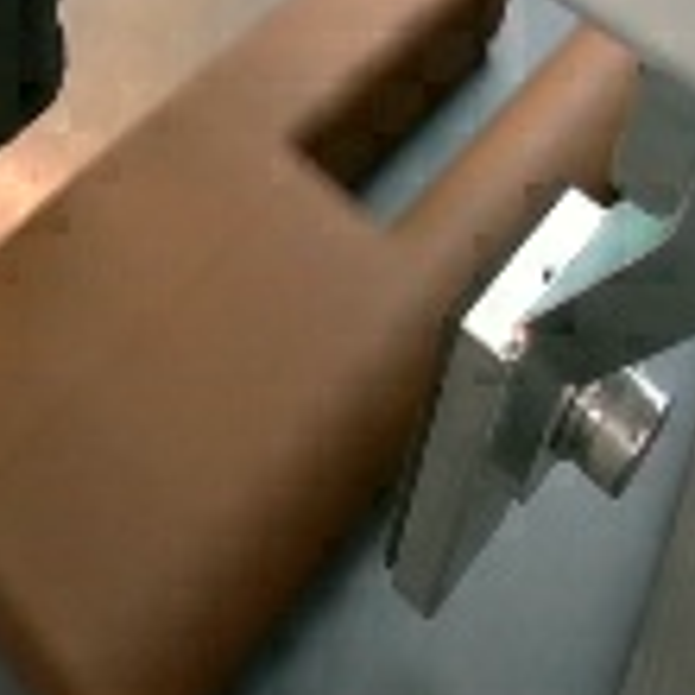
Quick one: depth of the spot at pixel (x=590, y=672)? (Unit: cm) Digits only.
15.9
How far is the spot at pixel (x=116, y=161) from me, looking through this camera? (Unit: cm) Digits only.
16.5
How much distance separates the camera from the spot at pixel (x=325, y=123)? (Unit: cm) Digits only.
18.1
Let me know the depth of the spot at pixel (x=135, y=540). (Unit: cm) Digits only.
12.9
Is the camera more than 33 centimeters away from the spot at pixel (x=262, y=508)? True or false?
False.
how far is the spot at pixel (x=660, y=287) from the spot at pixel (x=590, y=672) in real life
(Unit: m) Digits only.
0.070
